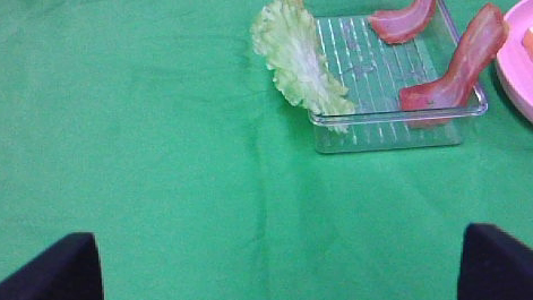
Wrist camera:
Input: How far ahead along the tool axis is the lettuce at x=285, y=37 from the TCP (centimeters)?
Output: Approximately 32.9 cm
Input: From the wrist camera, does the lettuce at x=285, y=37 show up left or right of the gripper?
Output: Right
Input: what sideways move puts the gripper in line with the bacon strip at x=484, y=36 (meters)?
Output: 0.160 m to the right
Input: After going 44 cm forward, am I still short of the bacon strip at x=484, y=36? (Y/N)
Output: N
